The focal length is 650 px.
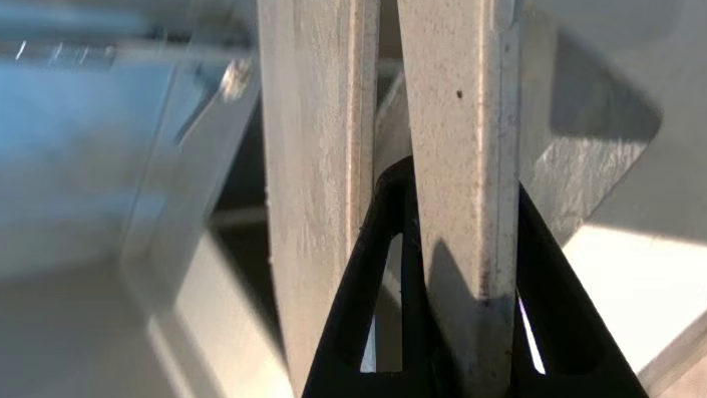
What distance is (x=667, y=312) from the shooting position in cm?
42.7

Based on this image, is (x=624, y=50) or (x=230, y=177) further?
(x=230, y=177)

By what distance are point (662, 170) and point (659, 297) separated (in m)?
0.086

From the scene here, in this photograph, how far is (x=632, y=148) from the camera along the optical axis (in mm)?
448

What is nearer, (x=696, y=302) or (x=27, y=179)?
(x=696, y=302)

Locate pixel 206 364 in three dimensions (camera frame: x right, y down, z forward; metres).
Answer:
(-0.209, 0.234, 0.926)

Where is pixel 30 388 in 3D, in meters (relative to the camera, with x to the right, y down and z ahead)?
(-0.405, 0.238, 0.823)

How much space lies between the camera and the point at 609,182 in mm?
459

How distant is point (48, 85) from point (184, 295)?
36.3cm

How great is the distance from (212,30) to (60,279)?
0.453 m

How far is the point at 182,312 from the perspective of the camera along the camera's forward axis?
989 mm

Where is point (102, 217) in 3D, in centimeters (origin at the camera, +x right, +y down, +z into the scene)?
(-37.3, 2.6, 97.8)

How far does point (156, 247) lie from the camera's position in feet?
3.432

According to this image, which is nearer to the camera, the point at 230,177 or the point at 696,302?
the point at 696,302

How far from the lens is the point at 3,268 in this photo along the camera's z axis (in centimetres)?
93.2

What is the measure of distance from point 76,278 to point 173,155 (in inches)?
9.49

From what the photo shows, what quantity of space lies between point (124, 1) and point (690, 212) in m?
0.652

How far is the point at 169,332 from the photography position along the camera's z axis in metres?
0.973

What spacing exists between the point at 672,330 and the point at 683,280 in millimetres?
35

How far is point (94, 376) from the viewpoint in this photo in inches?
34.37

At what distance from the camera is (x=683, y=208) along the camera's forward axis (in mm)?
420
